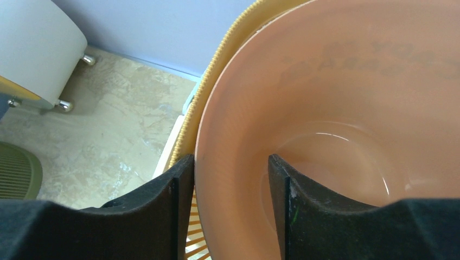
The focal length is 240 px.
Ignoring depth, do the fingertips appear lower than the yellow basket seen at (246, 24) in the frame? yep
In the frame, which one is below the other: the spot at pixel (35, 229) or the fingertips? the spot at pixel (35, 229)
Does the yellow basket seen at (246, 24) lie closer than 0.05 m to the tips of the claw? nope
